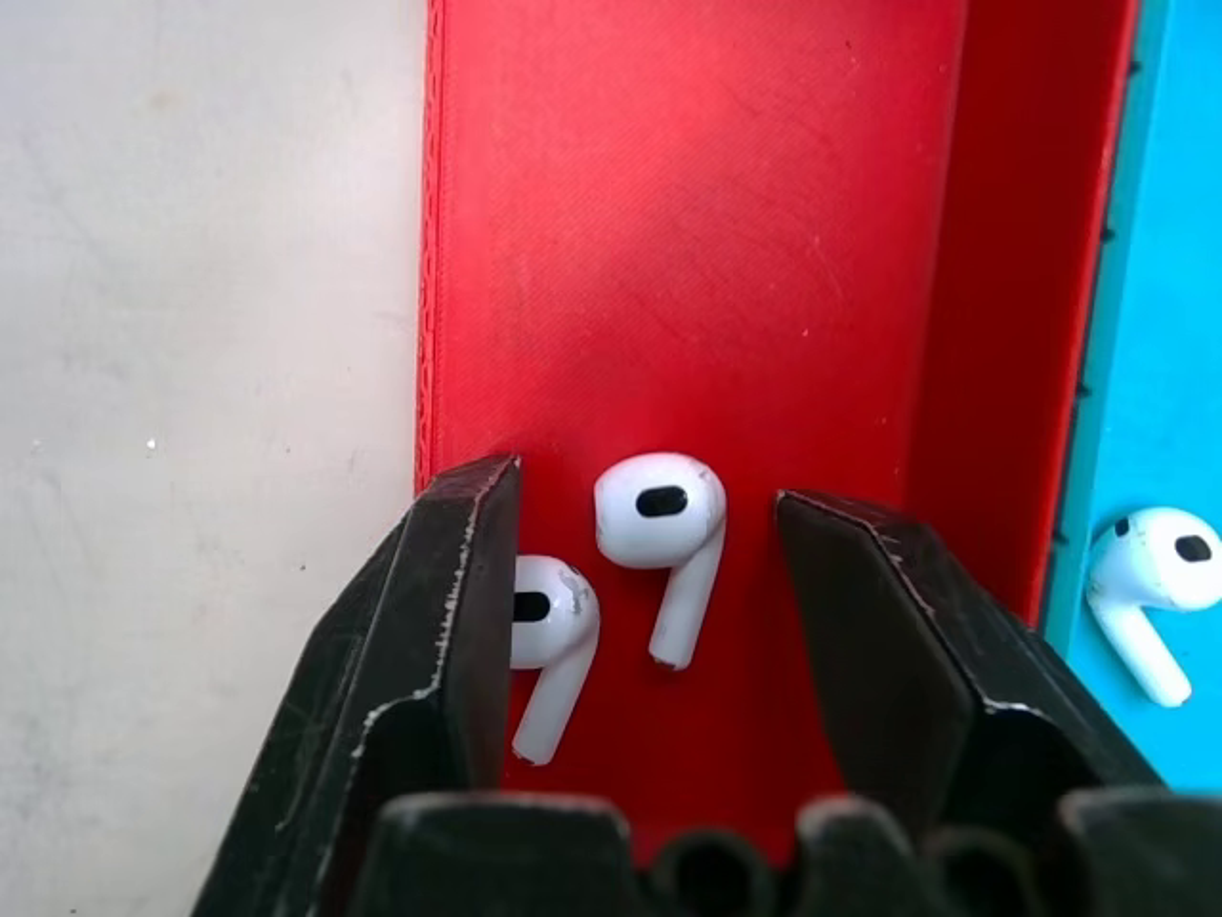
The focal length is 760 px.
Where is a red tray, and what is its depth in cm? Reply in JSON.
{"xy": [707, 247], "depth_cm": 10.7}
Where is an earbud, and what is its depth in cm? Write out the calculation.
Pixel: (659, 501)
Endpoints: (660, 453), (660, 661)
Size in pixels = 661 - 453 = 208 px
True size ≈ 2.9 cm
Depth = focal length × true size / size in pixels = 760 × 2.9 / 208 = 10.6 cm
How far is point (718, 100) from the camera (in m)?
0.105
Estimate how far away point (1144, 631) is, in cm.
10.7
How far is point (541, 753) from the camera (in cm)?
10.4
